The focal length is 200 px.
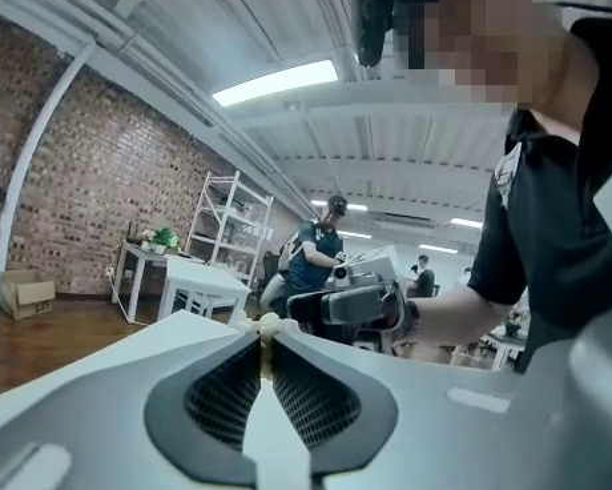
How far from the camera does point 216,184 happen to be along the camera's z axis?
261.9cm

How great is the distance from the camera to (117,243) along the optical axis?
63.33 inches

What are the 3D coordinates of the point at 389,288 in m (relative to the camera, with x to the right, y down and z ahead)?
(0.096, 0.049, 0.228)

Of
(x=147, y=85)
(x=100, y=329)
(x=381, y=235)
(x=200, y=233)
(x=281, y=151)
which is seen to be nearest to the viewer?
(x=100, y=329)

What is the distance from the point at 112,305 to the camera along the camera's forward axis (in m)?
1.535

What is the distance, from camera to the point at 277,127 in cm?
273.5

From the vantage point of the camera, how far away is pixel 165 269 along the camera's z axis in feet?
7.275

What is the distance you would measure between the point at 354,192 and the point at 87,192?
4.758 meters

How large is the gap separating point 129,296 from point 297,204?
163.16 inches

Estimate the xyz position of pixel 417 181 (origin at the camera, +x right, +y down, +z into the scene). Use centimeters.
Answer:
(181.7, -98.9, 307.7)

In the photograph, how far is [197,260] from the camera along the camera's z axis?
212.1 centimetres

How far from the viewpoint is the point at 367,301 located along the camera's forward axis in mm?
206

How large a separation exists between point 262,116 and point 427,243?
4.554 metres

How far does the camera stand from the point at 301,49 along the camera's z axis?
4.707ft

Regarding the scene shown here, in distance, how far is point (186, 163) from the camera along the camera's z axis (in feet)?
7.369

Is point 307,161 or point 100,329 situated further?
point 307,161

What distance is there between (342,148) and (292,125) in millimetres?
889

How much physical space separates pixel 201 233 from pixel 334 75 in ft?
8.384

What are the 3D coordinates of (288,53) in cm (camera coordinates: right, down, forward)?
(-9.0, -182.9, 148.4)

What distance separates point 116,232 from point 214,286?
150.2 centimetres

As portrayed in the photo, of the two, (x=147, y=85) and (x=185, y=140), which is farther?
(x=185, y=140)

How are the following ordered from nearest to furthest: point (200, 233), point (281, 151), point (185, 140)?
point (185, 140) → point (200, 233) → point (281, 151)

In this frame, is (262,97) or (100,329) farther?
(262,97)
